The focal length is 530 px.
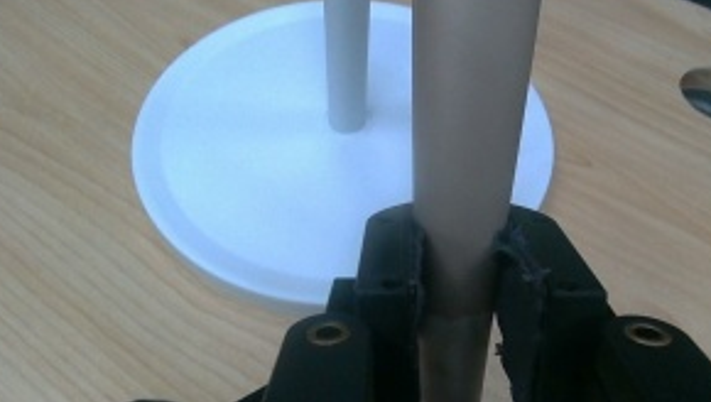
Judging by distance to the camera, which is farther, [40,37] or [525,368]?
[40,37]

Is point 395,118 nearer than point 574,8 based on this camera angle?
Yes

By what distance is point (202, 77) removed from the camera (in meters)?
0.297

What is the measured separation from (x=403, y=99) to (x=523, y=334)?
8.59 inches

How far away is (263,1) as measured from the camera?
0.360 m

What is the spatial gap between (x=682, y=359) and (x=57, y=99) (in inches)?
12.77

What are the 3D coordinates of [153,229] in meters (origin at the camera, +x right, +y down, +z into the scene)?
(-0.091, 0.013, 0.251)

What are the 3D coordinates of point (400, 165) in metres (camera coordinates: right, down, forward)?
(0.023, -0.017, 0.258)

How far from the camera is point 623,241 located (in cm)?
24.1

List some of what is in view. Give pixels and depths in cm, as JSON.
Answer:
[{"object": "handle", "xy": [471, 118], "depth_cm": 7.6}]

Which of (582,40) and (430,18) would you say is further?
(582,40)

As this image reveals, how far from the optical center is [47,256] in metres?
0.243

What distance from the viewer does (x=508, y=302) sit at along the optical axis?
86 mm

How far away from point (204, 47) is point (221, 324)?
166 mm

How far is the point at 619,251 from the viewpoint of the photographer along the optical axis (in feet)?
0.779

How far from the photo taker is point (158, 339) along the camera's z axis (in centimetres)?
21.8

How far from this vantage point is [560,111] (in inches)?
11.61
